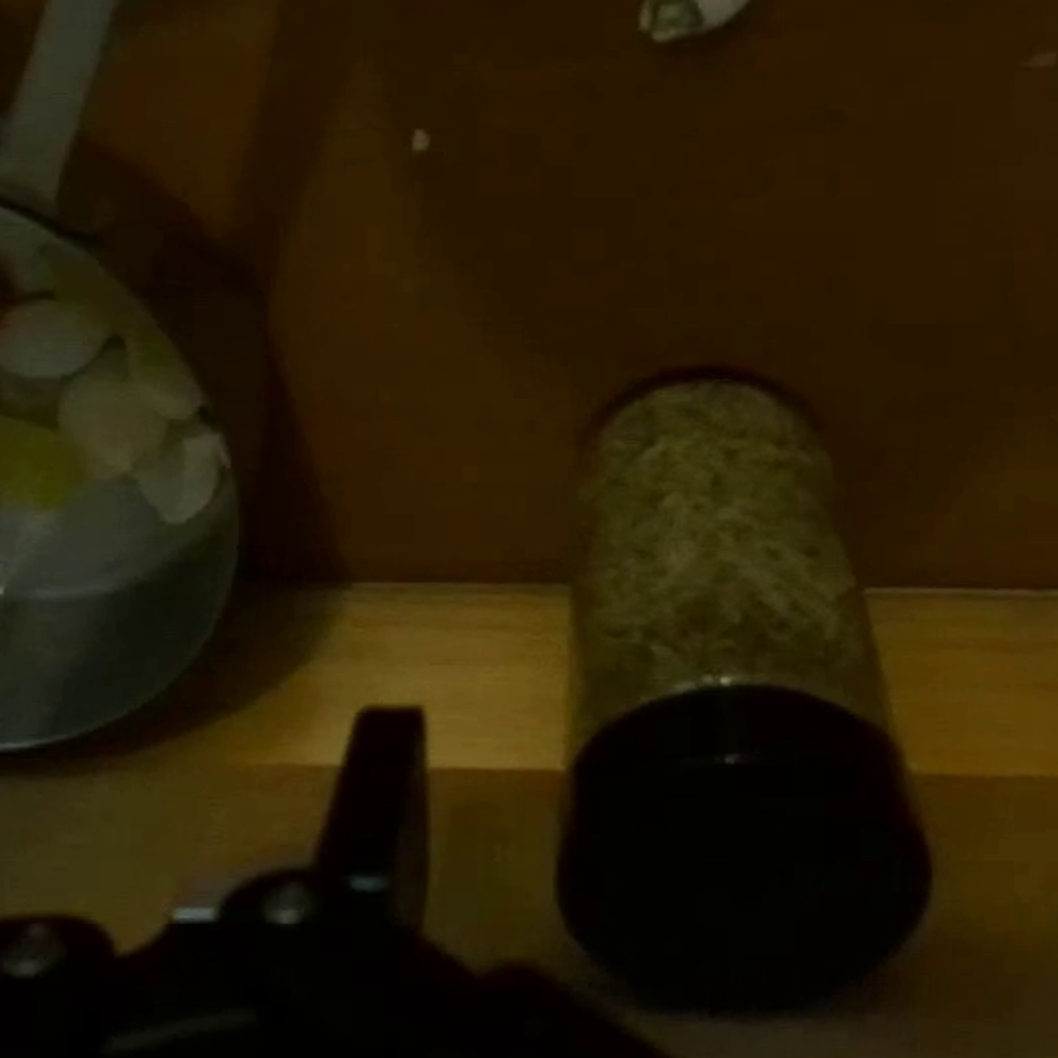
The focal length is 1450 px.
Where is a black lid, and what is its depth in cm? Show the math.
Location: (747, 843)
Edges: (559, 856), (922, 838)
Size in the image = sqrt((922 - 559)^2 + (856 - 838)^2) = 363 px
Actual size: about 4.7 cm
Depth = focal length * actual size / size in the image = 1450 * 4.7 / 363 = 18.8 cm
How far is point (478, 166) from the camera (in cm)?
22.2
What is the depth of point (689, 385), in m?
0.243
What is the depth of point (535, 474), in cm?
25.6
